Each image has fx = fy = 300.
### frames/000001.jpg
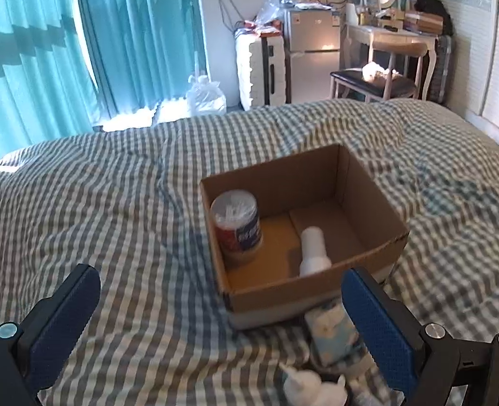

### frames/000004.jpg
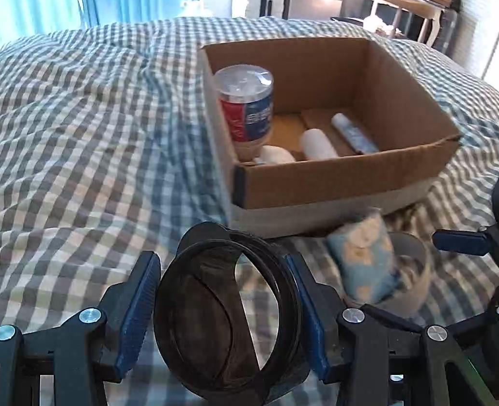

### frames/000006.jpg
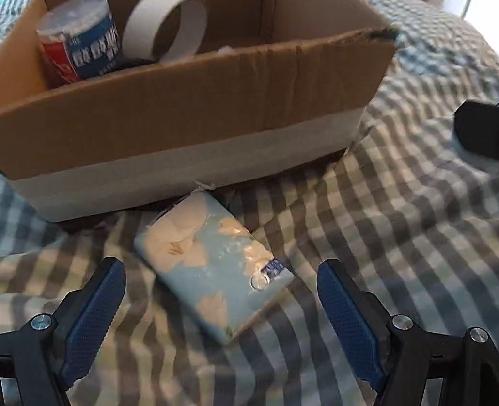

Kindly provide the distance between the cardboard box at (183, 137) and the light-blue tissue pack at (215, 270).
2.6 inches
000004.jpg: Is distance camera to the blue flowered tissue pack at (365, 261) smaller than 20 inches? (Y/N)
Y
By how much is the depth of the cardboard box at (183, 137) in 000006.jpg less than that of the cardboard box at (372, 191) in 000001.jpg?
9.4 inches
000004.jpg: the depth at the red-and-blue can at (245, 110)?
10.8 inches
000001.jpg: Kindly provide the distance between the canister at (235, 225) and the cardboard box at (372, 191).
7.2 inches
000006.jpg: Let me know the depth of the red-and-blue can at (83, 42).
6.5 inches
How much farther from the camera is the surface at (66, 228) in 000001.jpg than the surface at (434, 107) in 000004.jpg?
6.3 inches
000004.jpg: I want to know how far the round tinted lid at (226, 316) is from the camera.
4.4 inches
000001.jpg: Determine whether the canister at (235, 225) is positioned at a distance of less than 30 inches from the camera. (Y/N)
Y
